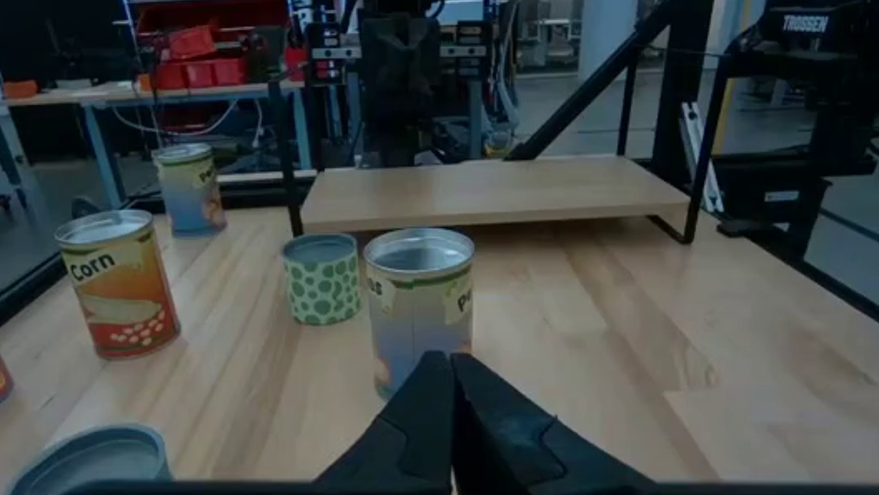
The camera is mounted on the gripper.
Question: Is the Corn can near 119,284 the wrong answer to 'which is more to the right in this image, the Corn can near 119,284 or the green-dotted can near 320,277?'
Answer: Yes

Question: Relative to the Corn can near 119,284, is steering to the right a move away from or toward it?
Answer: Away from

